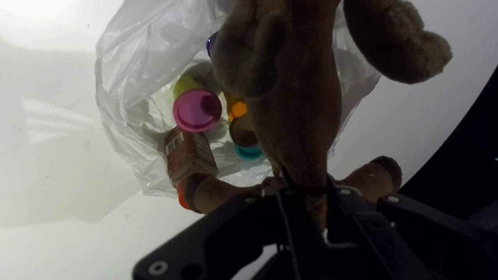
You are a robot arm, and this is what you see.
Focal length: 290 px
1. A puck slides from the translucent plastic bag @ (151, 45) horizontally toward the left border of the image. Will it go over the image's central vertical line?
No.
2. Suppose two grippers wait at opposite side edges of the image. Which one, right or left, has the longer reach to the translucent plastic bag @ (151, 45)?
Right.
